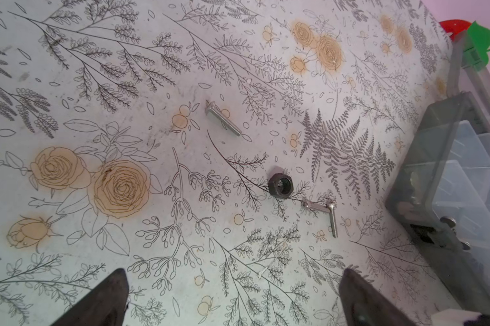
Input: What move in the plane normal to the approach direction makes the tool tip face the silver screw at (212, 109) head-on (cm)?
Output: 2.1 cm left; 3.5 cm up.
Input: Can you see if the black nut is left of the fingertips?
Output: No.
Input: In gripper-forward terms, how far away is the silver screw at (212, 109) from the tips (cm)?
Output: Roughly 12.4 cm.
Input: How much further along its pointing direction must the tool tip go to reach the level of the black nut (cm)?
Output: Roughly 11.1 cm.
